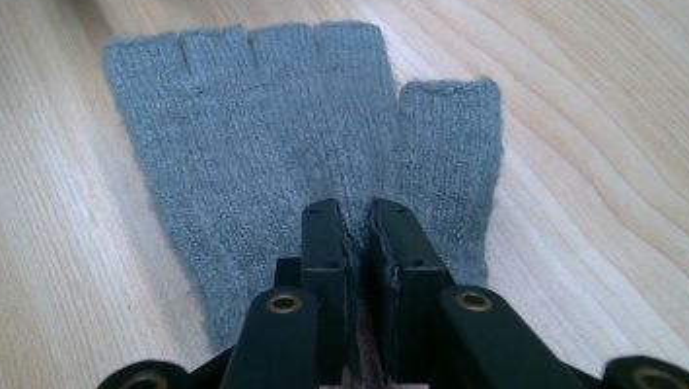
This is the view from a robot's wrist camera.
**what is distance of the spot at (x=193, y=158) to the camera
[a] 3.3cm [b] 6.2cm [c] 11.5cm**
c

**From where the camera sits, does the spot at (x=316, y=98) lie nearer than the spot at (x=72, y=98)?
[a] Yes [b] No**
a

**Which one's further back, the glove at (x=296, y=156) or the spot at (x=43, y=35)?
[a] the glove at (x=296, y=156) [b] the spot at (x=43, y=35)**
b

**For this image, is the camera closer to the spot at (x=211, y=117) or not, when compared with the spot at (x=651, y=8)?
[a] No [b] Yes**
b

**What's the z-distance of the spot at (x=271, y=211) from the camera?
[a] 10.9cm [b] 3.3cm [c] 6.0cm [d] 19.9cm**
a

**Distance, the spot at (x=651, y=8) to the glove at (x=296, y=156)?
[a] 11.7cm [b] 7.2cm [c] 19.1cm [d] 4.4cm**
c

